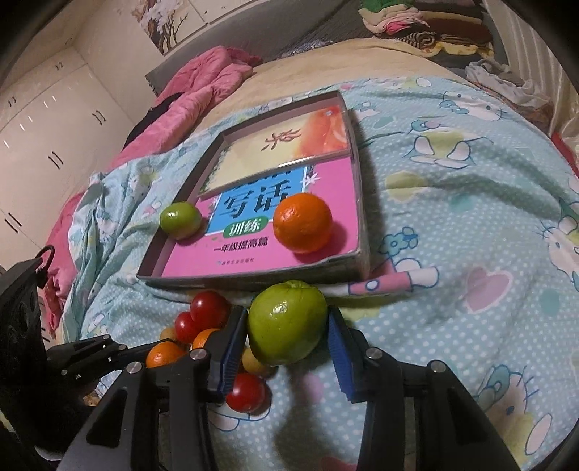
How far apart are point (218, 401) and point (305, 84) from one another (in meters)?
0.63

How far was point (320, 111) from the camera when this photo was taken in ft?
0.91

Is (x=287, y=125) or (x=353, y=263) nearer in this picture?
(x=353, y=263)

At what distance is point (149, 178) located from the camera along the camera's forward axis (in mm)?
451

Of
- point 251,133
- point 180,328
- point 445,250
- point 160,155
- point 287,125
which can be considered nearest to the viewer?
point 445,250

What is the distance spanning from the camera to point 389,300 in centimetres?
11.8

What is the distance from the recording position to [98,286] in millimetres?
294

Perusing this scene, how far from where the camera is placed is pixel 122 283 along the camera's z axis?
0.798 feet

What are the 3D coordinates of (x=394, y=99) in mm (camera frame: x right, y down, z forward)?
(161, -232, 245)

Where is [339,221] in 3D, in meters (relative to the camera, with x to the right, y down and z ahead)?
(0.039, -0.025, 0.162)

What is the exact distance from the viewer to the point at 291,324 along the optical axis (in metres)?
0.10

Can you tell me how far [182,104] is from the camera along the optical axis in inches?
25.05

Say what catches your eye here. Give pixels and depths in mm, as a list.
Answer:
- shallow cardboard box [253,279]: 137 mm
- bed [470,188]: 127 mm
- green fruit [287,322]: 99 mm
- pink blanket [203,75]: 1082 mm

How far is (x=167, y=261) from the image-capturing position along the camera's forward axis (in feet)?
0.77

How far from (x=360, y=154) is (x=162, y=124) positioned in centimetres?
70.0

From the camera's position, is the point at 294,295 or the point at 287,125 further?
the point at 287,125

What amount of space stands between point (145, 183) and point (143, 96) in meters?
2.34

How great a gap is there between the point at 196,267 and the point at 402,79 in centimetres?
45.9
